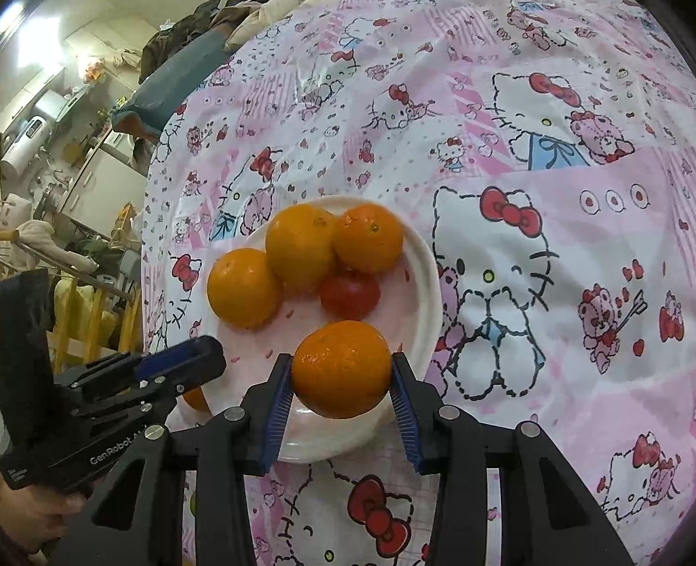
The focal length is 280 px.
Query: Which of these two is further from the camera: point (381, 518), point (505, 153)?
Result: Point (505, 153).
Query: closer to camera: point (367, 428) or point (219, 370)?
Result: Point (367, 428).
Query: Hey, which is nearer the camera, point (192, 373) or point (422, 173)?
Result: Point (192, 373).
Query: In the actual world, point (192, 373) is how far from point (219, 370)?
Result: 23 mm.
Query: Range to point (501, 208)?
Result: 153 mm.
